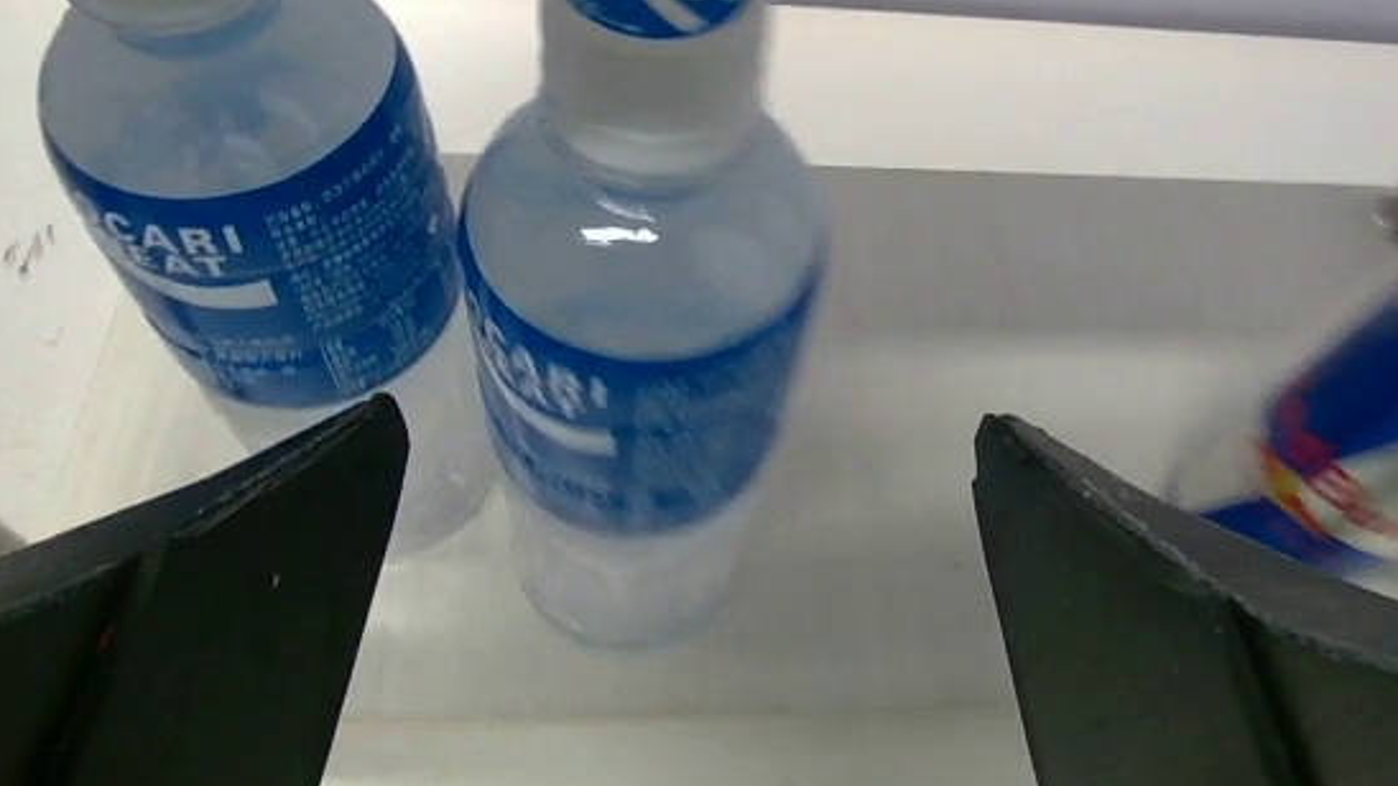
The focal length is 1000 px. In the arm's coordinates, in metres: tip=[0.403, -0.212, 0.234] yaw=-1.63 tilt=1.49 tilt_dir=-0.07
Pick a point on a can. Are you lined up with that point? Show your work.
Can: at (1396, 458)
Going straight down, the gripper lands at: (631, 695)
Error right in the image ≈ 0.166 m
Error up in the image ≈ 0.032 m
Image right, in the arm's axes = (cos(yaw), sin(yaw)) = (cos(-1.63), sin(-1.63)) = (-0.059, -0.998)
Image up, in the arm's axes = (-sin(yaw), cos(yaw)) = (0.998, -0.059)
Move = error right × image right + error up × image up = 0.166 × (-0.059, -0.998) + 0.032 × (0.998, -0.059) = (0.022, -0.168) m
Target = tip + move = (0.403, -0.212) + (0.022, -0.168) = (0.425, -0.380) m
Distance to move = √(0.022² + (-0.168)²) = 0.169 m
Lined up (within 0.02 m)? 0.169 ≥ 0.02, so no
